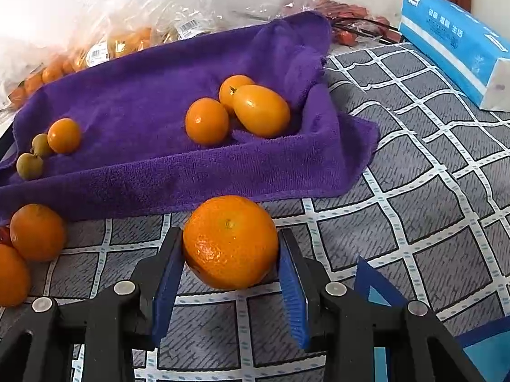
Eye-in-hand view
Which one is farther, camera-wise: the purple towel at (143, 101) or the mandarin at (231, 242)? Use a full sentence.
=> Looking at the purple towel at (143, 101) and the mandarin at (231, 242), the one further back is the purple towel.
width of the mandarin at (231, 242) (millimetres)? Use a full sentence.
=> Side to side, the width of the mandarin at (231, 242) is about 37 mm.
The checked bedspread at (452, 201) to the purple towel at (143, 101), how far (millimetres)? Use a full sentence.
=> Measured point to point, the checked bedspread at (452, 201) and the purple towel at (143, 101) are 279 mm apart.
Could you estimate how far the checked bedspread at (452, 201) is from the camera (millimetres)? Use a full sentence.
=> From where the picture was taken, the checked bedspread at (452, 201) is about 115 mm away.
